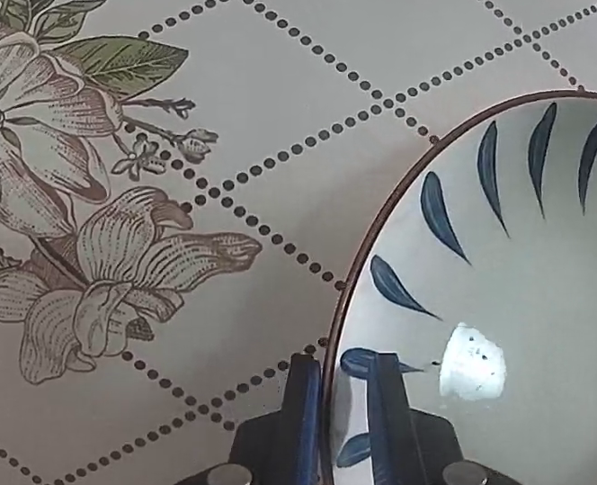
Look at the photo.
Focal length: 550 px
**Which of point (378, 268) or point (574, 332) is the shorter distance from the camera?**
Point (378, 268).

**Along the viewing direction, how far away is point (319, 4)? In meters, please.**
0.171m.

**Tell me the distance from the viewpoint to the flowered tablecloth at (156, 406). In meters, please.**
0.164m.

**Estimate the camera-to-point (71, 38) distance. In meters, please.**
0.161m.

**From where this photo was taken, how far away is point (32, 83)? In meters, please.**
0.159m.

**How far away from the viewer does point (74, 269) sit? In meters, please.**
0.161m.

